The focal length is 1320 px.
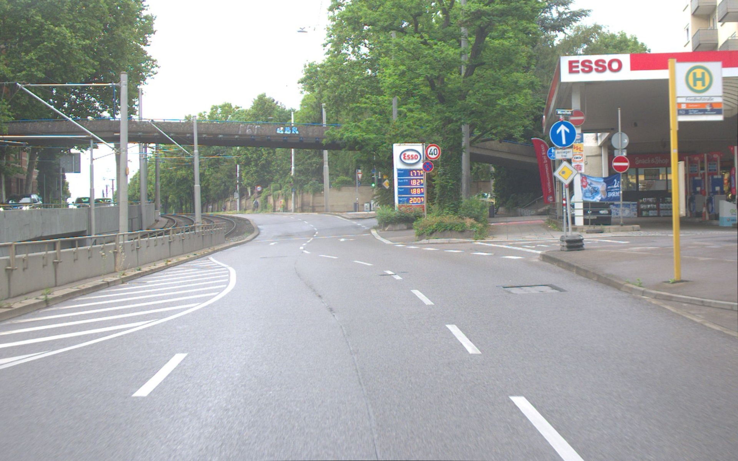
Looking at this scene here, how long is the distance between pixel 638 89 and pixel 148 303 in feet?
118

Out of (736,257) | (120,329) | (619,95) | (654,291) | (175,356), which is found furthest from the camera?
(619,95)

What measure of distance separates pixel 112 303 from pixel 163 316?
8.28 feet

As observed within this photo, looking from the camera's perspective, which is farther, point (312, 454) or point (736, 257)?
point (736, 257)

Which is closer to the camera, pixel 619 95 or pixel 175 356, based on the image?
pixel 175 356

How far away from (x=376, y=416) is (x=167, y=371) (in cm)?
316

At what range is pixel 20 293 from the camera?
20.8 metres

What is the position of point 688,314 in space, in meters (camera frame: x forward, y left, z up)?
(16.99, -4.15, -1.13)

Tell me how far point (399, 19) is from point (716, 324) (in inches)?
1338

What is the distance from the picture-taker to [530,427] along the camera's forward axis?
921 centimetres

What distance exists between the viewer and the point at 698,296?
18.2 metres

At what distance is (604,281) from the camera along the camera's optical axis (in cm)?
2206

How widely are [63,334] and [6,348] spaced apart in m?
1.73

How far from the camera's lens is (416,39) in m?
46.1

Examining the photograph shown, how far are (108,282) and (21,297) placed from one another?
4999 mm

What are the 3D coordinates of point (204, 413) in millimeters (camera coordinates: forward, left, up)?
(9652, 1185, -1368)

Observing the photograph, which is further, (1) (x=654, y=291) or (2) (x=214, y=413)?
(1) (x=654, y=291)

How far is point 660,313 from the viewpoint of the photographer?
17405 millimetres

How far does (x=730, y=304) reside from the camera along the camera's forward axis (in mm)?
17288

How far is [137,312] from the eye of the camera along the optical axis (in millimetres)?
18953

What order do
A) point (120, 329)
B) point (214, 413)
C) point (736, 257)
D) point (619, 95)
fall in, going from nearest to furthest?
point (214, 413) < point (120, 329) < point (736, 257) < point (619, 95)

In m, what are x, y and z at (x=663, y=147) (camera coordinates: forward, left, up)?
(75.77, -17.07, 4.50)

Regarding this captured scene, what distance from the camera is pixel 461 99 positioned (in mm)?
48637
